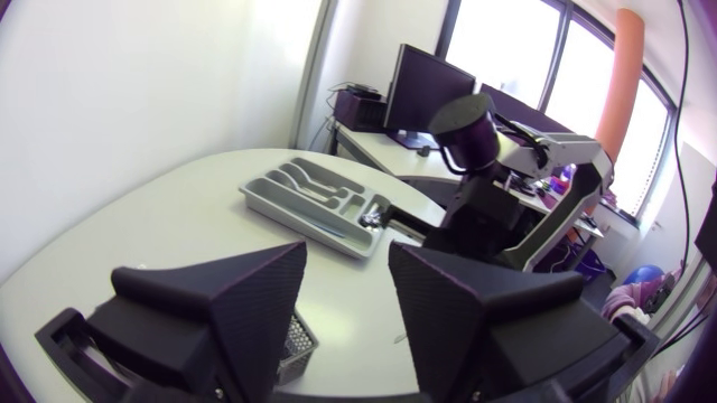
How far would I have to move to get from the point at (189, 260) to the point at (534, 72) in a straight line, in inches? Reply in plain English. Straight-line distance, the point at (189, 260) to the point at (534, 72): 108.2 in.
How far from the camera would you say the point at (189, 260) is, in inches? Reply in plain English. Measured from the camera, the point at (189, 260) is 16.6 in away.
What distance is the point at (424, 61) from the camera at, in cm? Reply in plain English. The range from the camera to the point at (424, 61) is 117.5 cm.
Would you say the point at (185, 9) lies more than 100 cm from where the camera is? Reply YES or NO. NO.
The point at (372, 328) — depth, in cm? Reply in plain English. Looking through the camera, the point at (372, 328) is about 40.1 cm away.
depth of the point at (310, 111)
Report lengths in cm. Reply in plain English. The point at (310, 111) appears at a camera distance of 98.1 cm.
